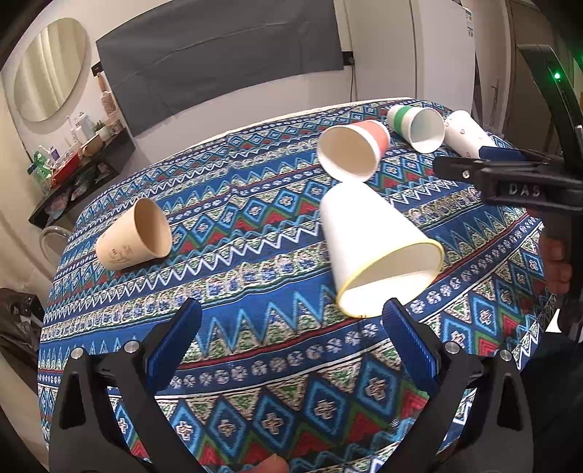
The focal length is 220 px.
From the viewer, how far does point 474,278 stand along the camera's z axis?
15.0 cm

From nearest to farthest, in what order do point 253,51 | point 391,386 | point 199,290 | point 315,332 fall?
point 391,386, point 315,332, point 199,290, point 253,51

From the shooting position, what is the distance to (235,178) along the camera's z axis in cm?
30.3

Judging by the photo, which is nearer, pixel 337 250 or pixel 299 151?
pixel 337 250

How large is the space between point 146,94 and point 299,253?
43.94 inches

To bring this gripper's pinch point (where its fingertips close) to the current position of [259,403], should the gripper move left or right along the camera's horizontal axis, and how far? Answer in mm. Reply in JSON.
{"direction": "left", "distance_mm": 21}

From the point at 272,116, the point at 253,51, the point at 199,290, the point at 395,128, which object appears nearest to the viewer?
the point at 199,290

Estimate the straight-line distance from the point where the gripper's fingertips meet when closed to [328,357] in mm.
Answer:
57

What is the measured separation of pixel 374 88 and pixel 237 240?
115.5cm

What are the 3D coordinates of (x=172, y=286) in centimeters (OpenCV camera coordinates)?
(-12.0, 5.1, 20.2)

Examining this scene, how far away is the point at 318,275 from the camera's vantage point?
187 mm

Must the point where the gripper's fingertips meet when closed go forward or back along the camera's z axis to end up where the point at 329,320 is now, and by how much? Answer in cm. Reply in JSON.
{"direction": "forward", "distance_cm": 2.8}

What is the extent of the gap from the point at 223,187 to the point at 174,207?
0.260 feet

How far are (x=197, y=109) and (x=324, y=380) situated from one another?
1.16 m

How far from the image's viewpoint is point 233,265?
0.21 metres

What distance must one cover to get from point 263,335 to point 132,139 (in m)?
1.20

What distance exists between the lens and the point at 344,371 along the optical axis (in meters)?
0.13

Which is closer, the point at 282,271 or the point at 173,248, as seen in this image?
the point at 282,271

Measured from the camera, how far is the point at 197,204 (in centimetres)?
29.1

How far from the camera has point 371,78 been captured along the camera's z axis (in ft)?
2.96

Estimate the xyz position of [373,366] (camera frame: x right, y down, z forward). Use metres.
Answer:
(0.057, 0.089, 0.128)

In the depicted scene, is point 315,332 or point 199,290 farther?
point 199,290

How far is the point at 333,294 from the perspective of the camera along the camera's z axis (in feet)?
0.57

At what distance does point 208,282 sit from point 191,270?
30mm

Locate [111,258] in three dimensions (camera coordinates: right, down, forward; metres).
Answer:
(-0.204, 0.025, 0.195)

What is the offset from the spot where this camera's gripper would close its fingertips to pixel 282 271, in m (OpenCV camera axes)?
(-0.007, -0.004, 0.063)

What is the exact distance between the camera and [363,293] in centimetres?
15.3
